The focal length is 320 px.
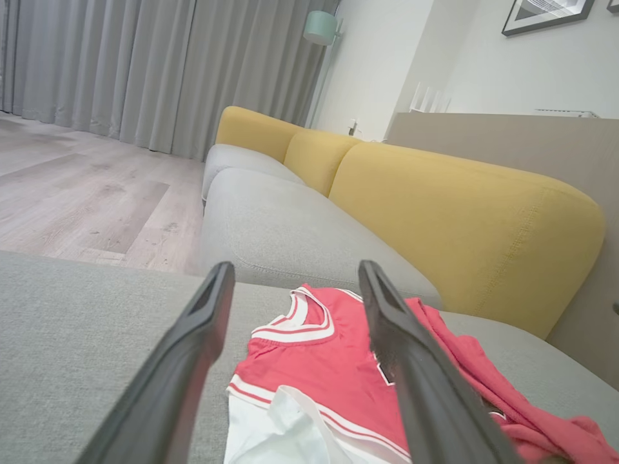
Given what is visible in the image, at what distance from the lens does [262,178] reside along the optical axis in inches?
53.85

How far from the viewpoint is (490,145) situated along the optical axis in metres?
1.219

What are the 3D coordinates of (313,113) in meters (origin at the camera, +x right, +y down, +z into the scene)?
(0.043, -1.253, 3.403)

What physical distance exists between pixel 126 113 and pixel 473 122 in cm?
316.9

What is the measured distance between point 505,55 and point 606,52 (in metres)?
0.497

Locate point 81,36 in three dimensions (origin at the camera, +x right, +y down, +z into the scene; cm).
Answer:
(-211.6, -182.8, 281.9)

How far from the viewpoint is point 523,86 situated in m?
1.431

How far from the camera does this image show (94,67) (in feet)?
9.618

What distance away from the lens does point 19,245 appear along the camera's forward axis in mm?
944

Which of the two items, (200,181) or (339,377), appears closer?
(339,377)

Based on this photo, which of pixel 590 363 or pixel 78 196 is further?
pixel 78 196

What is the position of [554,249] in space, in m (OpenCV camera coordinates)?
(0.554, 0.039, 0.725)

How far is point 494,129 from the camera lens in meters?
1.213

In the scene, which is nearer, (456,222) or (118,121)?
(456,222)

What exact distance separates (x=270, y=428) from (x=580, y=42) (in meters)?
1.711

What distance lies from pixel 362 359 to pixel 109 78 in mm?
3729

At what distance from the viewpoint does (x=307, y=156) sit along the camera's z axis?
214.9 cm

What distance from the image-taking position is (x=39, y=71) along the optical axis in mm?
2783

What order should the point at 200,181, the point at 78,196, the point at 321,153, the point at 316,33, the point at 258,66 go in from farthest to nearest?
the point at 258,66
the point at 316,33
the point at 200,181
the point at 321,153
the point at 78,196

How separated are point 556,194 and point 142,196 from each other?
1.847 meters

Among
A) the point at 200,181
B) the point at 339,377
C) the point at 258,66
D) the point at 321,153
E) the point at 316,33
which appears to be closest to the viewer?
the point at 339,377

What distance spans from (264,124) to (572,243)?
2.365 meters

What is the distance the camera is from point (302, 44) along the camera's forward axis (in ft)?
11.061
